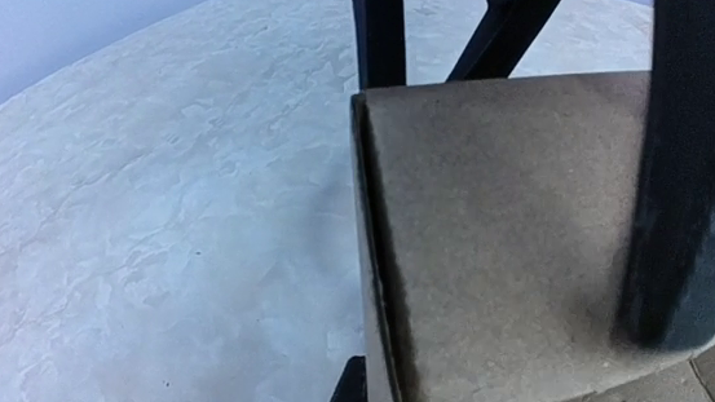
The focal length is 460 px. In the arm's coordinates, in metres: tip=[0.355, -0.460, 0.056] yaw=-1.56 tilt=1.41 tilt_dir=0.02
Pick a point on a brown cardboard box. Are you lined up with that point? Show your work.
Brown cardboard box: at (497, 184)
Spot straight below the gripper: (381, 372)
Error right in the picture ≈ 0.021 m
Error up in the picture ≈ 0.005 m
Picture right, in the arm's axes = (cos(yaw), sin(yaw)) = (cos(-1.56), sin(-1.56)) = (0.011, -1.000)
Picture up, in the arm's axes = (-sin(yaw), cos(yaw)) = (1.000, 0.011)
Move = error right × picture right + error up × picture up = 0.021 × (0.011, -1.000) + 0.005 × (1.000, 0.011) = (0.005, -0.021) m
Goal = tip + move = (0.355, -0.460) + (0.005, -0.021) = (0.360, -0.481) m
Length of the move = √(0.005² + (-0.021)²) = 0.022 m
Lined up (within 0.02 m)? 0.022 ≥ 0.02, so no
